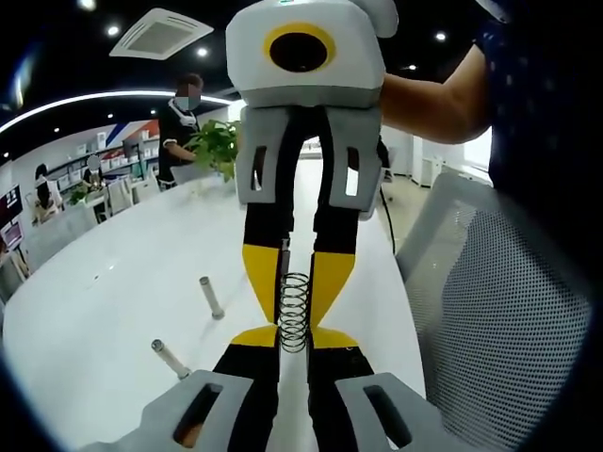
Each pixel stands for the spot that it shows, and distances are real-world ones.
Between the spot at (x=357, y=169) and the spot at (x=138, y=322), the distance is 30.7 cm.
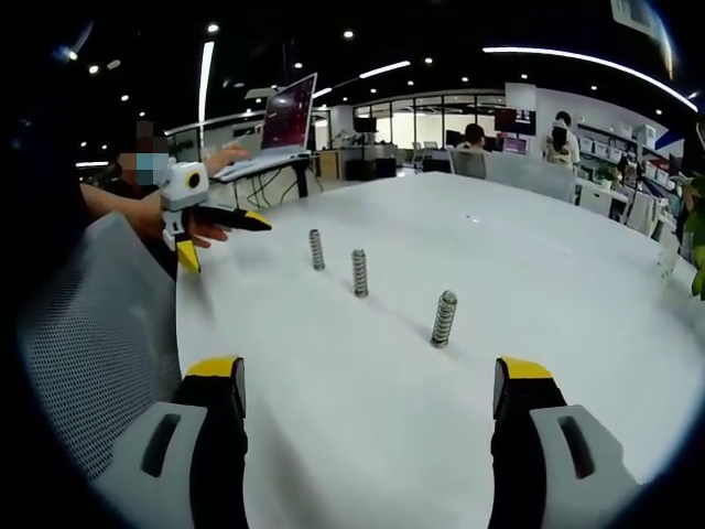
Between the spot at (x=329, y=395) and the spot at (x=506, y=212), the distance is 62.2 cm.
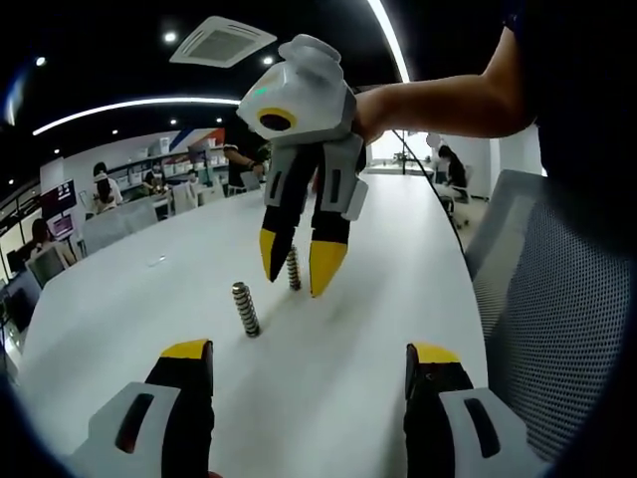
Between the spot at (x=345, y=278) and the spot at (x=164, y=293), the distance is 27.9 cm.
